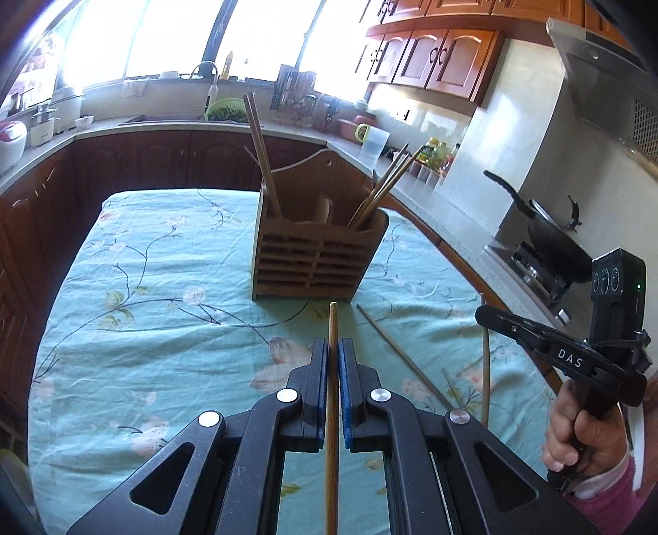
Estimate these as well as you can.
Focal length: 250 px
Is the point at [459, 119] farther from the camera than the pale green flowered cloth at [144, 288], or is it the other way around?
the point at [459, 119]
How far does the slatted wooden utensil holder at [317, 259] lie from the point of view of this shot, in centimeters? A rough figure will do.
~30 centimetres
camera to the point at [178, 315] distance pls
(Unit: centimeters) A rough figure will do.
~25 centimetres
